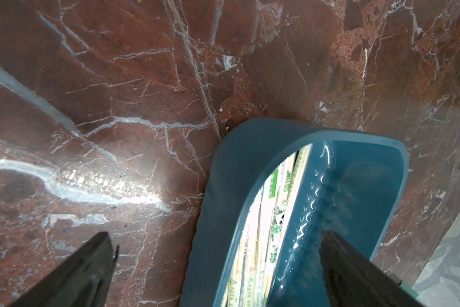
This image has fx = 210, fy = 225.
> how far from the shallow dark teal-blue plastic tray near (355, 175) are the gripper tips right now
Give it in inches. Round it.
7 in
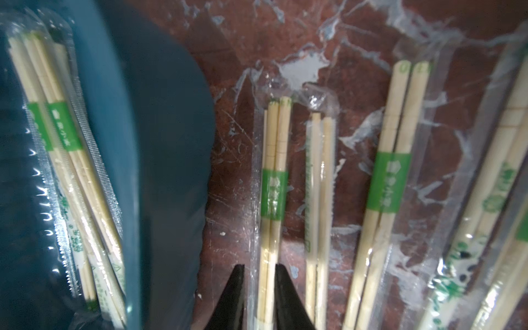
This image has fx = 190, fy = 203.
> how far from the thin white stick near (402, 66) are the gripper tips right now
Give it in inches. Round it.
4 in
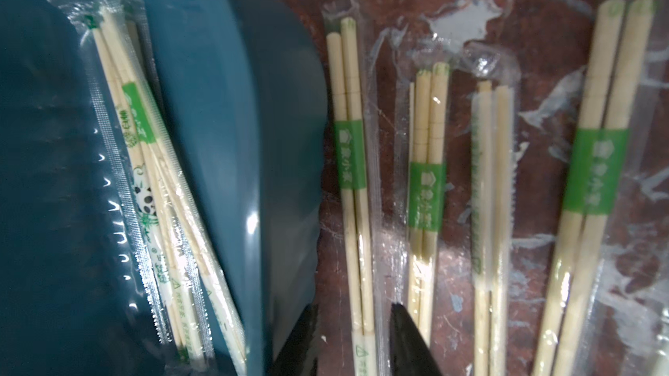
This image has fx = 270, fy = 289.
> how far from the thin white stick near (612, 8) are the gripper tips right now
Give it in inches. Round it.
5 in
